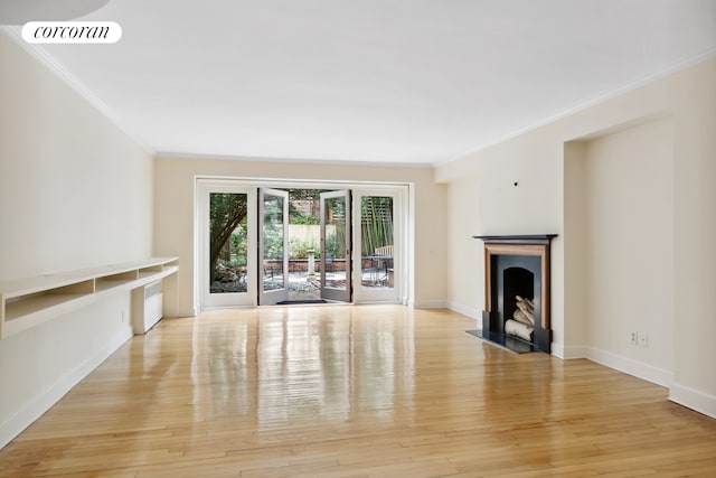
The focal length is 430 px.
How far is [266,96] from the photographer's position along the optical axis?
3717 mm

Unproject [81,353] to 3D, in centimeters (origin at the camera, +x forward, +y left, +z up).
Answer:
(360, 229, -94)

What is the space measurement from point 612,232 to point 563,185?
2.00ft

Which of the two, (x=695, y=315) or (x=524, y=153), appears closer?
(x=695, y=315)

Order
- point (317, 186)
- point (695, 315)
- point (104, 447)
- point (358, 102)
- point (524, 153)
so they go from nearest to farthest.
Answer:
point (104, 447) < point (695, 315) < point (358, 102) < point (524, 153) < point (317, 186)

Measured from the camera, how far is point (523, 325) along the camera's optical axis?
493 centimetres

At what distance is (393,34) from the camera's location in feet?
8.50

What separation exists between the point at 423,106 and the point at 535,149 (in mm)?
1439

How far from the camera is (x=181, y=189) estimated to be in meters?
6.34

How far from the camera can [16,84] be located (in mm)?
2609

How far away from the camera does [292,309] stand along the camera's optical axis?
6.99 m

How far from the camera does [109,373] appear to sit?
12.3 ft

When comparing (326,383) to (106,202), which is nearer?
(326,383)

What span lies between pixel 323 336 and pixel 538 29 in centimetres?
381

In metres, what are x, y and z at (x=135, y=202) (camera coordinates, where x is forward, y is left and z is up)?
(5.26, 2.68, 0.45)

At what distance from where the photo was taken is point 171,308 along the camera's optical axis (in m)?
6.32

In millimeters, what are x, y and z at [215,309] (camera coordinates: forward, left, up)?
(6941, 2276, -1125)

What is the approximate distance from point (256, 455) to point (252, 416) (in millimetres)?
511

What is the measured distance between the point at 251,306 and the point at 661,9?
6355mm

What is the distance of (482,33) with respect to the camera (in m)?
2.58

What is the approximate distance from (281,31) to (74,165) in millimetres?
2063

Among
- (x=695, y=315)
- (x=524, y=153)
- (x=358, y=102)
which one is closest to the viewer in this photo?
(x=695, y=315)
